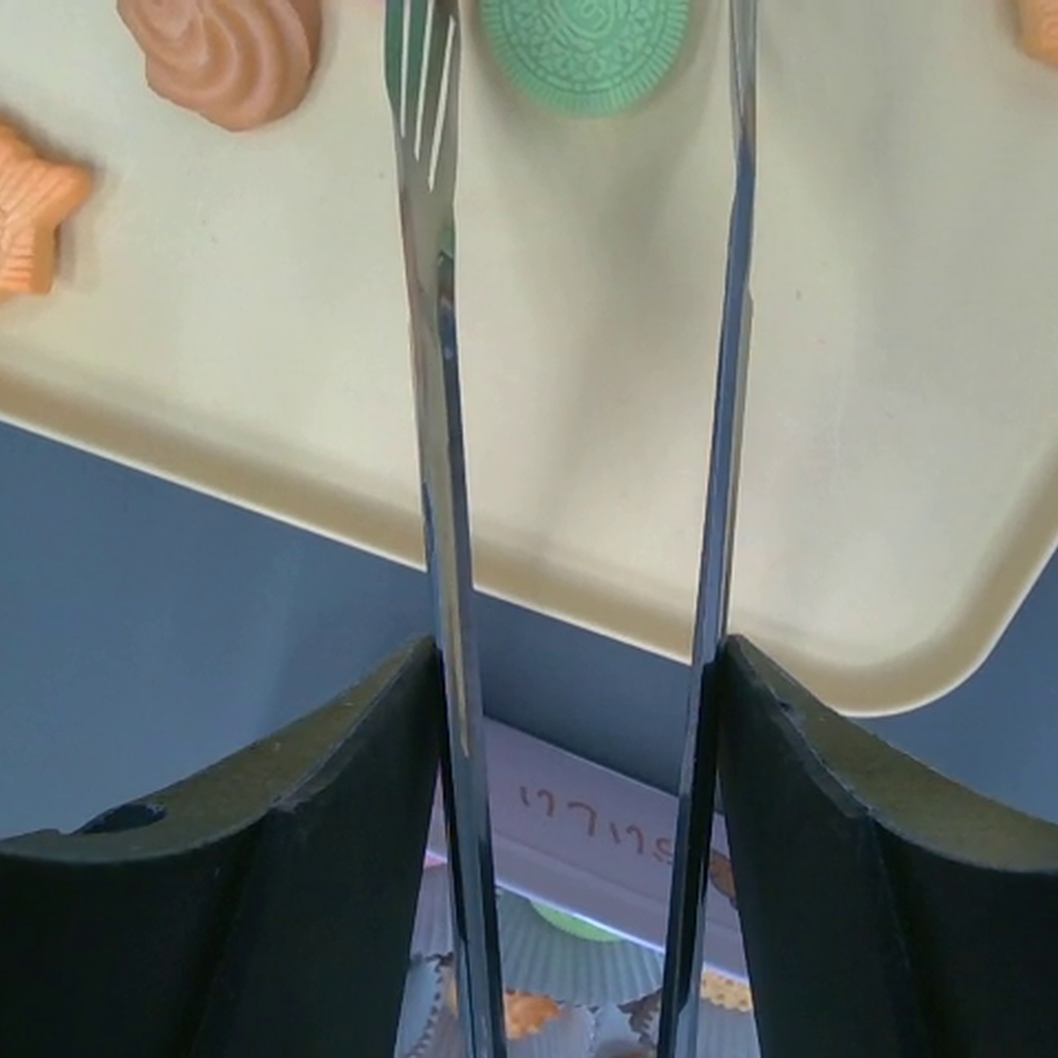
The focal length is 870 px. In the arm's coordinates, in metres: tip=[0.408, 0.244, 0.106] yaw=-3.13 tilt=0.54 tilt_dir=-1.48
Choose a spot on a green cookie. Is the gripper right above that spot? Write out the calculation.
Green cookie: at (585, 45)
Where the gripper would land: (598, 506)
Gap right in the image ≈ -0.003 m
Gap up in the image ≈ 0.106 m
Image right, in the arm's axes = (cos(yaw), sin(yaw)) = (cos(-3.13), sin(-3.13)) = (-1.000, -0.012)
Image up, in the arm's axes = (-sin(yaw), cos(yaw)) = (0.012, -1.000)
Move = gap right * image right + gap up * image up = -0.003 * (-1.000, -0.012) + 0.106 * (0.012, -1.000) = (0.004, -0.106) m
Target = tip + move = (0.408, 0.244) + (0.004, -0.106) = (0.412, 0.138) m
Length of the move = sqrt(0.004^2 + (-0.106)^2) = 0.106 m
Lined up (within 0.02 m)? 0.106 >= 0.02, so no
